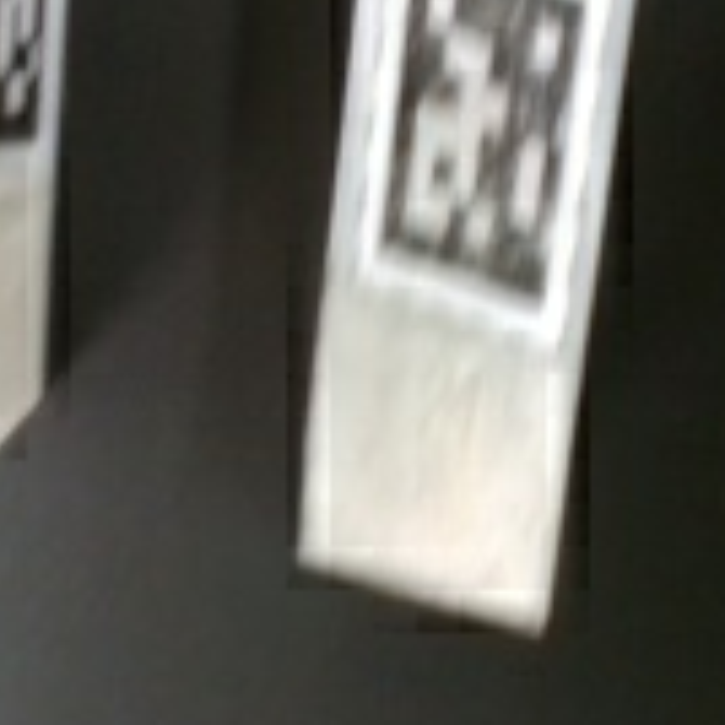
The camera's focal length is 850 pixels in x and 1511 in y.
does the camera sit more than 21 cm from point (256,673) No.
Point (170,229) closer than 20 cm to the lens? Yes.
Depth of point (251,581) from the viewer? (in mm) It's roughly 132 mm from the lens.
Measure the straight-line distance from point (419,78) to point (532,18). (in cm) I'd say 1.4 cm.
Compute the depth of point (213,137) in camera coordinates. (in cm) 12.6 cm from the camera.
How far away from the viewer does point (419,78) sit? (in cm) Somewhere near 10.0 cm.
